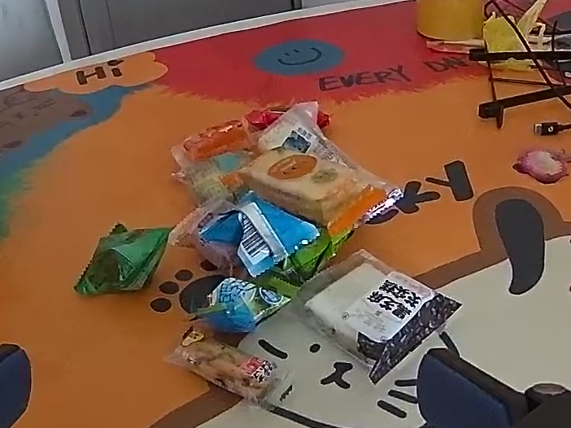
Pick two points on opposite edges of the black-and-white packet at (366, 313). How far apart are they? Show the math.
True size ≈ 5.2 cm
Opposite edges: (337, 342), (406, 275)
Apparent size = √((406 − 337)² + (342 − 275)²) = 96 px
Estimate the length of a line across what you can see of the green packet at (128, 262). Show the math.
True size ≈ 3.9 cm
Opposite edges: (97, 245), (152, 275)
Apparent size = √((152 − 97)² + (275 − 245)²) = 63 px
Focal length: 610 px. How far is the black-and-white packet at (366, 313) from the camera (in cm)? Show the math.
Distance = focal length × true size ÷ apparent size = 610 × 5.2 ÷ 96 = 33.0 cm
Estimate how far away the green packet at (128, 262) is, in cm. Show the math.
Distance = focal length × true size ÷ apparent size = 610 × 3.9 ÷ 63 = 37.8 cm
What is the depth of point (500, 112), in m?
0.485
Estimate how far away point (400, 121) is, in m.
0.505
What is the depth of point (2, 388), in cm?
11.6
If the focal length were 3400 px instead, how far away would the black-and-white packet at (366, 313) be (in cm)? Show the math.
Distance = focal length × true size ÷ apparent size = 3400 × 5.2 ÷ 96 = 184.2 cm
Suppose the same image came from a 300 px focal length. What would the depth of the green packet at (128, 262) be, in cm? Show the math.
Distance = focal length × true size ÷ apparent size = 300 × 3.9 ÷ 63 = 18.6 cm
